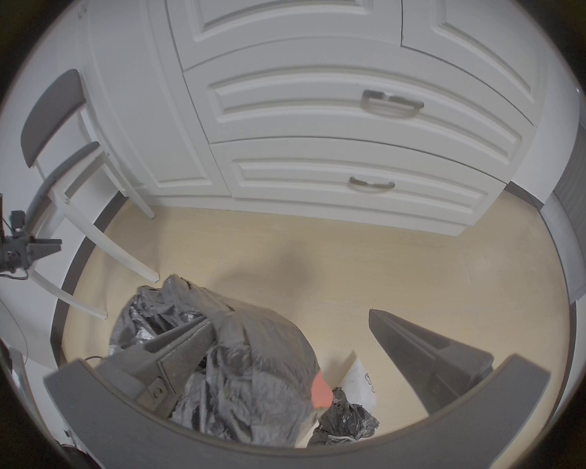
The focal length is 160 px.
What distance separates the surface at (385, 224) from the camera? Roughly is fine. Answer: 46cm.
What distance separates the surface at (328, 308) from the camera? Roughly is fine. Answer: 35cm.
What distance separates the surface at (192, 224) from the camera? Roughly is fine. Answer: 55cm.
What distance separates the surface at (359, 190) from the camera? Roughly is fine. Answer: 37cm.
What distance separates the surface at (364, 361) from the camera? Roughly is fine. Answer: 27cm.
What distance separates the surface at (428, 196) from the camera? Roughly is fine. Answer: 32cm.
